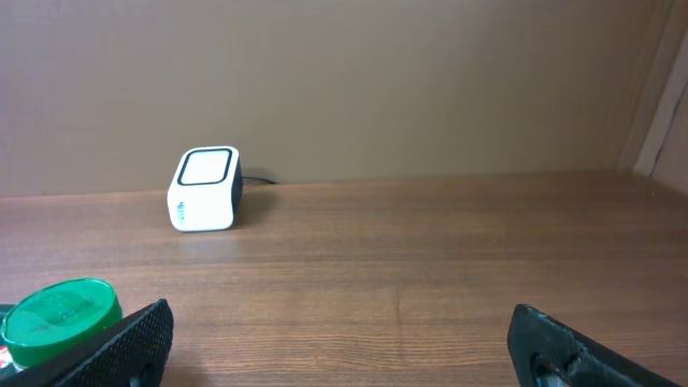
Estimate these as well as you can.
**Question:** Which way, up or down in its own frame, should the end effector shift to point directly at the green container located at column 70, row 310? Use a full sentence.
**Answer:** For pointing at the green container located at column 70, row 310, the required vertical shift in the gripper's frame is down.

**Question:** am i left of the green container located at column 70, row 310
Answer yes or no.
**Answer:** No.

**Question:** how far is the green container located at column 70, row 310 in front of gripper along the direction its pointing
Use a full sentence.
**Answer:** The approach depth from the fingertips to the green container located at column 70, row 310 is about 11.8 centimeters.

